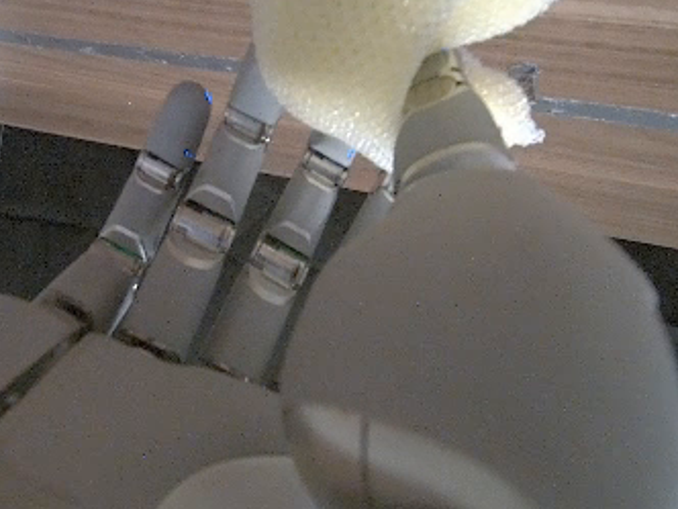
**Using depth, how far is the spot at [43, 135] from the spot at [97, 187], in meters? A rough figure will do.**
0.11 m.

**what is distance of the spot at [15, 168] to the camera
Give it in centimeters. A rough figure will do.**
58 cm.

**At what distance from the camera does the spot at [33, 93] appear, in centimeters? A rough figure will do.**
39 cm.

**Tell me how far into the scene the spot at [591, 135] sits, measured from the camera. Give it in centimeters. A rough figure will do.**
30 cm.

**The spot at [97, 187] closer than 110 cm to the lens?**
Yes.

